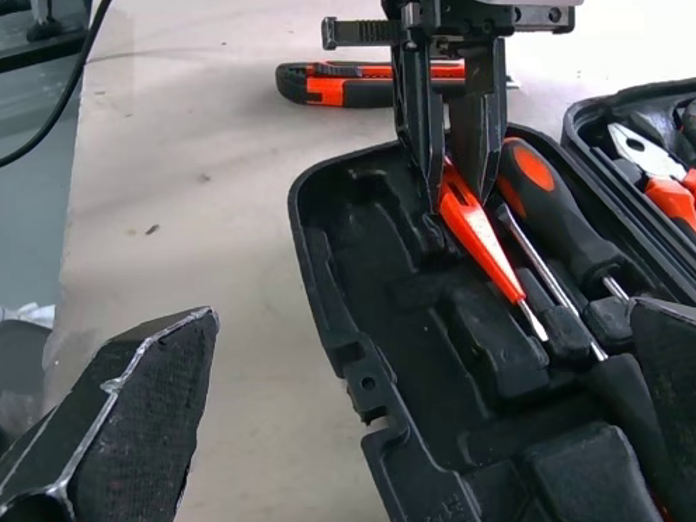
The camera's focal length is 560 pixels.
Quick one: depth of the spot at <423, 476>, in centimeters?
17
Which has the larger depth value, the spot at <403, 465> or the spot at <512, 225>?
spot at <512, 225>
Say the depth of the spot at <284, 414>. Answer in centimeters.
21
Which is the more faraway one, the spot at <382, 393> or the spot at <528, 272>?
spot at <528, 272>
